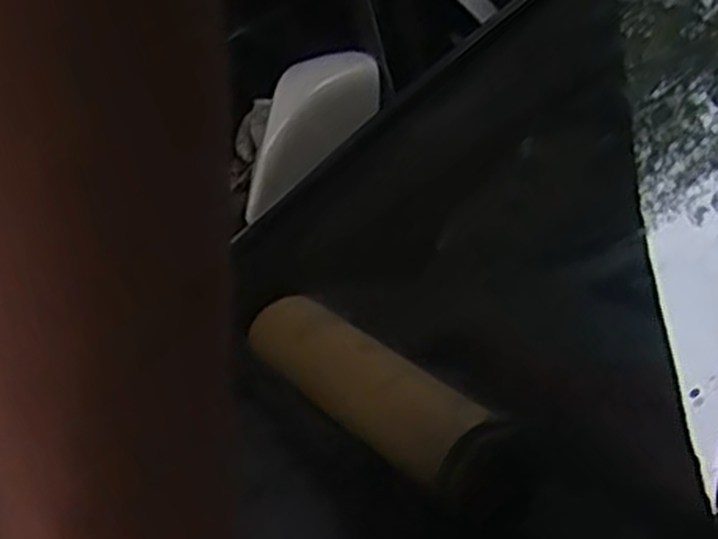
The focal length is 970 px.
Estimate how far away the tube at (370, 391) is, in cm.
37.1
